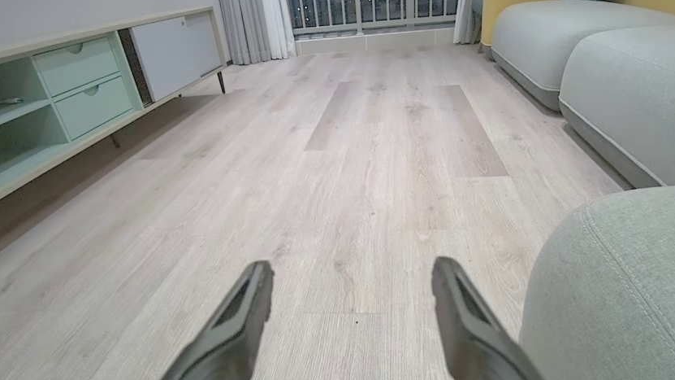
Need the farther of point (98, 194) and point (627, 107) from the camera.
point (98, 194)
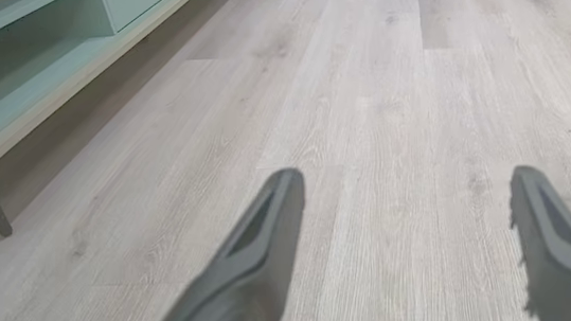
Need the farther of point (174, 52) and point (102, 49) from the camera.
point (174, 52)
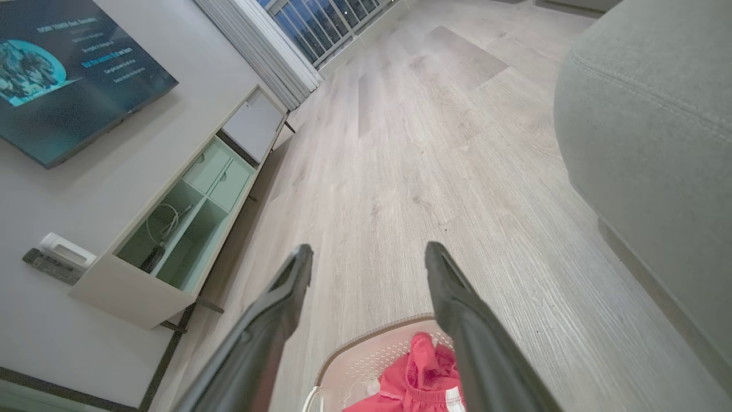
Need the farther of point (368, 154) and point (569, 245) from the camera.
point (368, 154)
